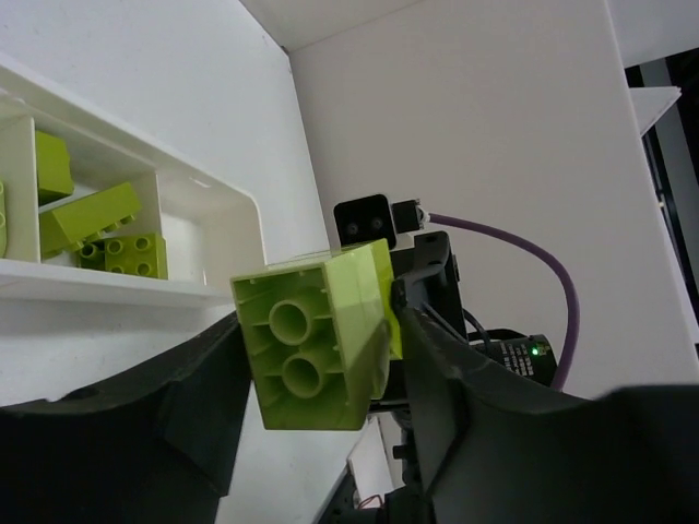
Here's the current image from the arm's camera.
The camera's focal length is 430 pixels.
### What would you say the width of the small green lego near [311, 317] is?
Something like 38 mm.

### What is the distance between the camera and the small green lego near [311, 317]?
Close to 113 mm.

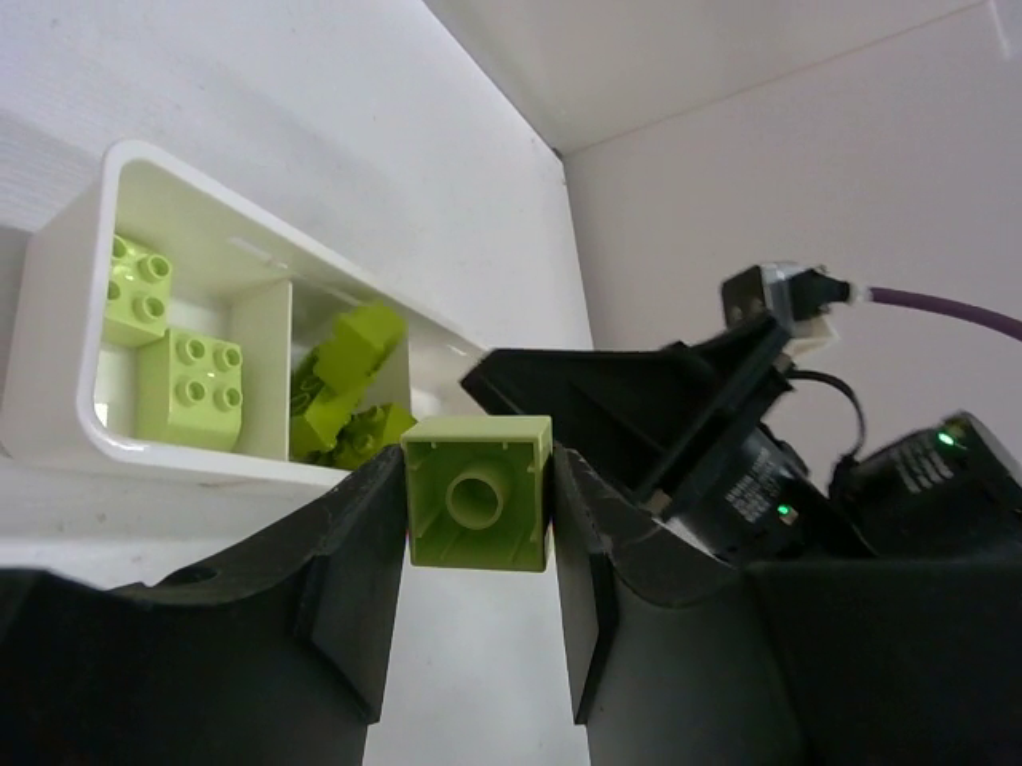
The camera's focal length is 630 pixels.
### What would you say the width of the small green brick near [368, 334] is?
Something like 26 mm.

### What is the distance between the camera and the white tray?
Close to 264 mm.

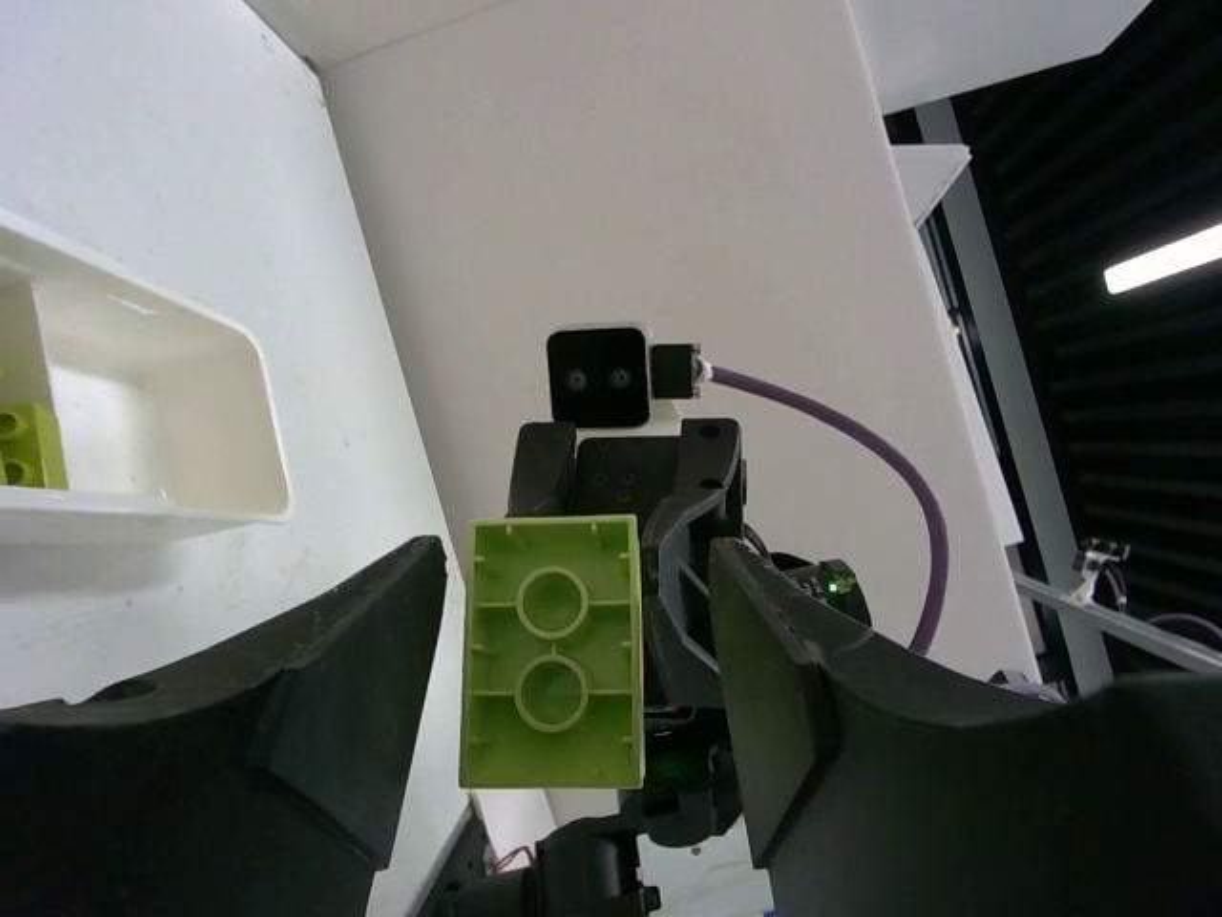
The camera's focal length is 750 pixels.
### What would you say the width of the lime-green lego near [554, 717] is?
Something like 30 mm.

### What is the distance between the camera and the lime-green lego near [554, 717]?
Close to 127 mm.

